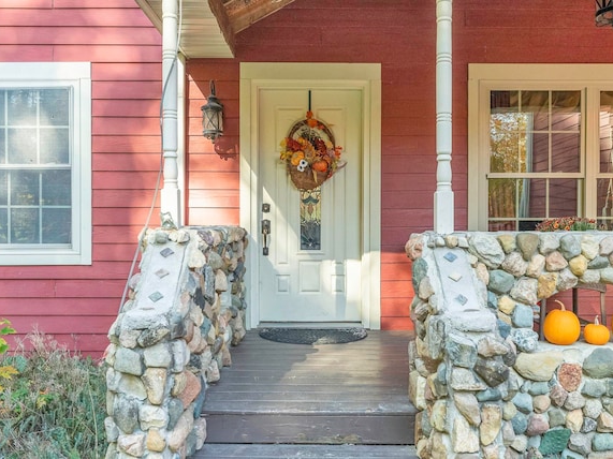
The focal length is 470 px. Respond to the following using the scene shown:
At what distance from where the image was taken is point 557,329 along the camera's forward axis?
2439 millimetres

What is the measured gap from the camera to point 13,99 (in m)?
3.75

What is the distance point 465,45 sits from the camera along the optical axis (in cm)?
381

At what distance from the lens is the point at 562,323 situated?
7.97 ft

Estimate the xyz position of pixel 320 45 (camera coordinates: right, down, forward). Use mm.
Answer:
(113, -1489, 3805)

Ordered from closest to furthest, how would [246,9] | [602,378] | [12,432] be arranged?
[602,378] → [12,432] → [246,9]

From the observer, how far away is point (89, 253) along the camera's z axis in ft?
12.3

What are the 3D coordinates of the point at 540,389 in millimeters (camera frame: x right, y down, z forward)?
(1163, 797, 2320)

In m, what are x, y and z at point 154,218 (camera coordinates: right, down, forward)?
(-1.23, -0.09, 3.83)

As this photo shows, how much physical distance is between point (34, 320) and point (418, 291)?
10.0ft

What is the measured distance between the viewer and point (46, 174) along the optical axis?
3768 millimetres

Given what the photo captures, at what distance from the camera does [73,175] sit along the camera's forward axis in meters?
3.74

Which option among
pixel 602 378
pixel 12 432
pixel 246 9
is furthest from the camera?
pixel 246 9

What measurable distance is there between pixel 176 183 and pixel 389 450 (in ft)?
5.74

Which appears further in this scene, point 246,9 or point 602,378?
point 246,9

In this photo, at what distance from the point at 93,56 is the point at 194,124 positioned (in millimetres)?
935

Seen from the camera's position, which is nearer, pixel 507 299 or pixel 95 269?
pixel 507 299

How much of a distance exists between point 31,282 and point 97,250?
56cm

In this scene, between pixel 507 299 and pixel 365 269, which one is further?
pixel 365 269

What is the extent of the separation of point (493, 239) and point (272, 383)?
1.45m

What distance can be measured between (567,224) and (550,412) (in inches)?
44.4

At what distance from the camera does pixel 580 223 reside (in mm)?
2783

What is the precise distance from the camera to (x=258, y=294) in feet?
12.7
